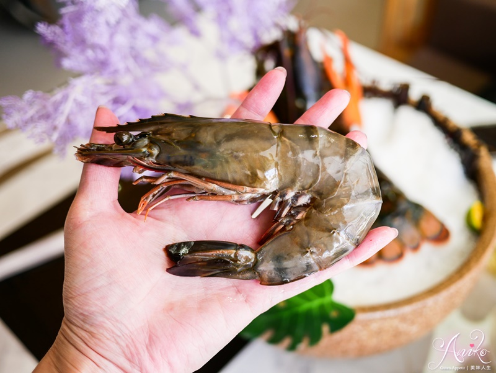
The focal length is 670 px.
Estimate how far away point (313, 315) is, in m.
0.38
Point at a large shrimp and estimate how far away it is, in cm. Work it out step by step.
Location: (252, 174)
Opposite edges: (81, 146), (371, 221)
Span in pixels = sqrt((371 - 81)^2 + (221 - 146)^2) = 300 px
True span ≈ 15.6 cm
Distance from the camera = focal length * true span / span in pixels = 670 * 15.6 / 300 = 34.8 cm
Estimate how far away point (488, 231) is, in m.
0.40
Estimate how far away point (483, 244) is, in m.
0.39
